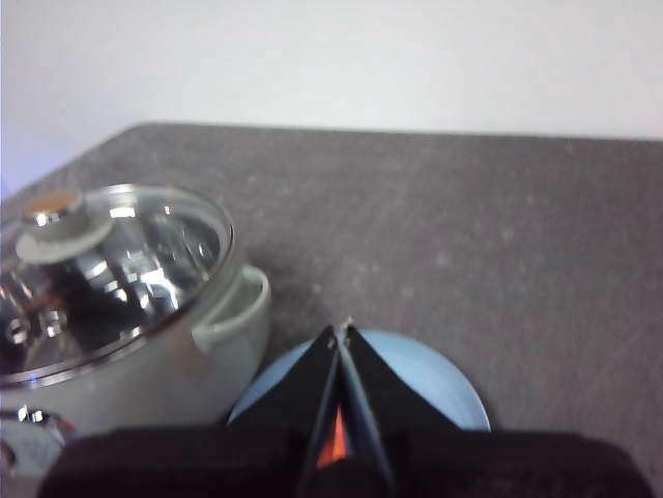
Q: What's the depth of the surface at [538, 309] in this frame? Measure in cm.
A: around 45.4cm
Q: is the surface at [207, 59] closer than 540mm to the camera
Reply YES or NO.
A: NO
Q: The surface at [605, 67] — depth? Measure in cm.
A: around 64.8cm
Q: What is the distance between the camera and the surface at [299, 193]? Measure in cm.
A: around 69.8cm
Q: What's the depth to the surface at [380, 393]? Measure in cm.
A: around 9.2cm
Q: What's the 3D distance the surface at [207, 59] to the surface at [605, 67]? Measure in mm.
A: around 681mm
